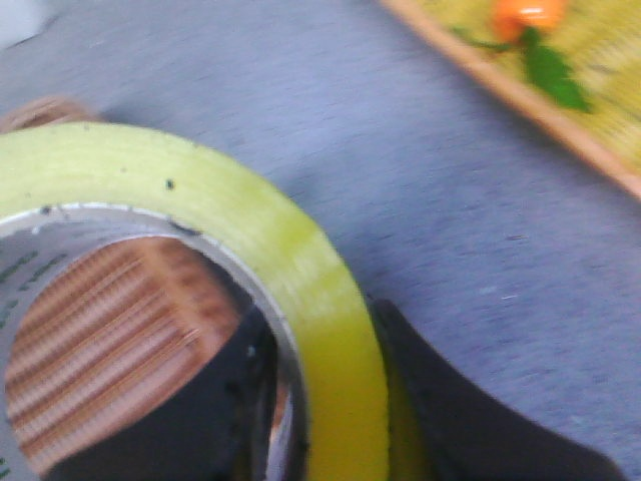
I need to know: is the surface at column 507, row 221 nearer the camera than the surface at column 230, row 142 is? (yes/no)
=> Yes.
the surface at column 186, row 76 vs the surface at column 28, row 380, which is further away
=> Farther: the surface at column 186, row 76
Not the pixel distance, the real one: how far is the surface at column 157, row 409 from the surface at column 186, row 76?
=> That's roughly 34.5 centimetres.
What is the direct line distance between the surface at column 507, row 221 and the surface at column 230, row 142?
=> Approximately 19.3 centimetres.
